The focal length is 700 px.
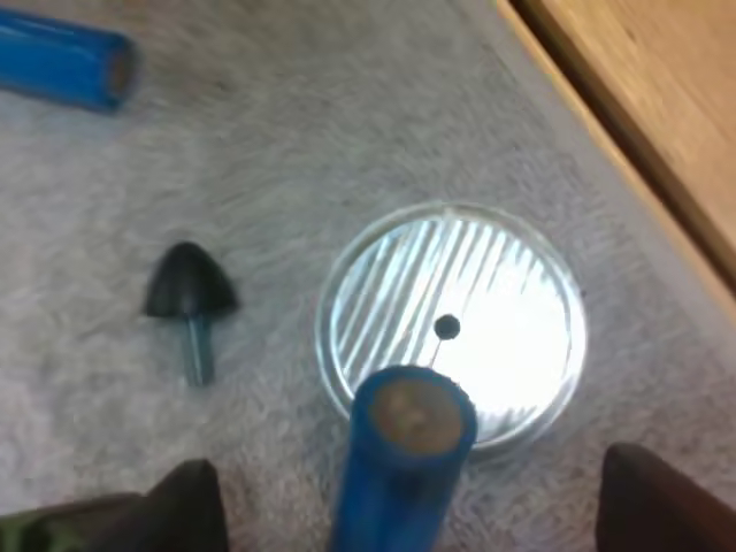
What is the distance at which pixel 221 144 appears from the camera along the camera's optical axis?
0.165 meters

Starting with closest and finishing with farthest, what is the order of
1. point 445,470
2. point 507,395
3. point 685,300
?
1. point 445,470
2. point 507,395
3. point 685,300

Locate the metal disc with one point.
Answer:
[506,334]

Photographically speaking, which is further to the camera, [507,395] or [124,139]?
[124,139]

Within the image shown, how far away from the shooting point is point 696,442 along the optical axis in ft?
0.464

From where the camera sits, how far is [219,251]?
159 mm

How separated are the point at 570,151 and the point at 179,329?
3.78 inches

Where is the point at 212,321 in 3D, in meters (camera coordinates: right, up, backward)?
(-0.038, -0.007, -0.155)

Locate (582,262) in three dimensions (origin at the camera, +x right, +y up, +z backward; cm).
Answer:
(4.3, 0.6, -15.2)

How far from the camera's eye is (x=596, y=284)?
5.91 inches

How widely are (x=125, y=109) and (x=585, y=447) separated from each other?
13.0cm

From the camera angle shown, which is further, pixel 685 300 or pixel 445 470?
pixel 685 300

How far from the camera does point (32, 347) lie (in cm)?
15.8

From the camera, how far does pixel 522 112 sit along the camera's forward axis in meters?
0.161

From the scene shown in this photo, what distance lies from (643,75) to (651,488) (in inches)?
4.39

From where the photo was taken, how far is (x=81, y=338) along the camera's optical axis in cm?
15.7

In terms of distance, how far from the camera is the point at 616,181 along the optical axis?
0.155 meters

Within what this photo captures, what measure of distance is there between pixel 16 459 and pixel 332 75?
0.111 meters
